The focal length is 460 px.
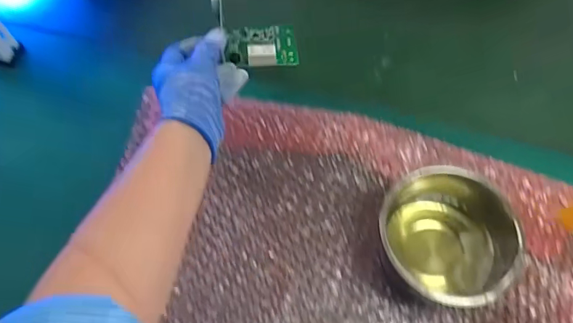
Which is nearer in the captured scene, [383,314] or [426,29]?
[383,314]

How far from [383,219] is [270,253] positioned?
123 millimetres

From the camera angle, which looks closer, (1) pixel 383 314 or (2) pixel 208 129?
(2) pixel 208 129

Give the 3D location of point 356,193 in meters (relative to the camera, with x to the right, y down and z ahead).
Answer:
(0.075, 0.035, 0.490)

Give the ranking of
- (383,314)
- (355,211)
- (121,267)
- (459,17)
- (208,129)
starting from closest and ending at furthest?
(121,267) → (208,129) → (383,314) → (355,211) → (459,17)

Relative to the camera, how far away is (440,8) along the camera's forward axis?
55.0 cm

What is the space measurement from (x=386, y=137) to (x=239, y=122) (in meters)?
0.161

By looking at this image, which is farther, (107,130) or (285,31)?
(107,130)

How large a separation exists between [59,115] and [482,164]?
22.35 inches

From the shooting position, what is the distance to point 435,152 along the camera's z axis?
48.7cm

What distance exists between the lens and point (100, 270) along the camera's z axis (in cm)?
27.5

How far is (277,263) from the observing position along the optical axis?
1.495 ft

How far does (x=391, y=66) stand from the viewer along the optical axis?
564 millimetres

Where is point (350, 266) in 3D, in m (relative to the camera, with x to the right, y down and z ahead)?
(0.064, 0.104, 0.453)

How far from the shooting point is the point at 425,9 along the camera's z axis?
22.00 inches

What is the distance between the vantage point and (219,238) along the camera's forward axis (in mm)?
468

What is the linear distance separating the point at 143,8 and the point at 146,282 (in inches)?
18.91

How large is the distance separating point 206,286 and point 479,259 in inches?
10.48

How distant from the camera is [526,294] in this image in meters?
0.443

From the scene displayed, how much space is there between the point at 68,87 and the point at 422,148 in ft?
1.608

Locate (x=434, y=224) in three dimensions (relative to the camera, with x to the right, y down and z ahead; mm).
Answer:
(147, 62, 454)

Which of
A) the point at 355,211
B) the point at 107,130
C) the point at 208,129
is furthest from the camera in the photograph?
the point at 107,130

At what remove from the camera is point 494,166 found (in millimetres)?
472
